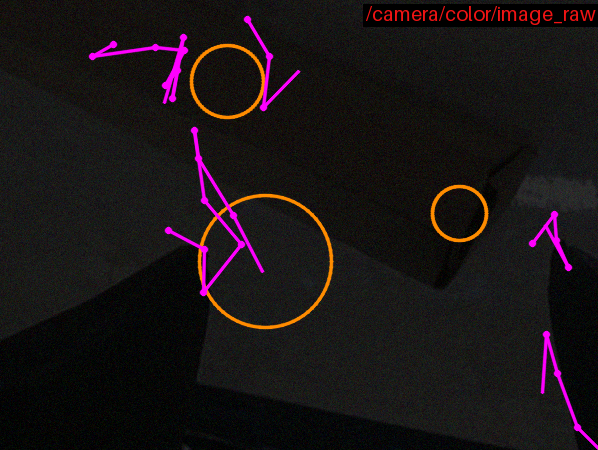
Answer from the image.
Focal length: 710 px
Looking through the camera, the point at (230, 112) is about 188 millimeters away.
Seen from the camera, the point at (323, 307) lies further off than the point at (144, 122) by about 155 millimeters.
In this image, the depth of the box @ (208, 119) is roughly 186 millimeters.
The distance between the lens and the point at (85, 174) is 404 millimeters.
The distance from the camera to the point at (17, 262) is 446 millimeters.
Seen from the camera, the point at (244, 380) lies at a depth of 397 millimeters.
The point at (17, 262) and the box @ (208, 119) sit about 302 millimeters from each other.
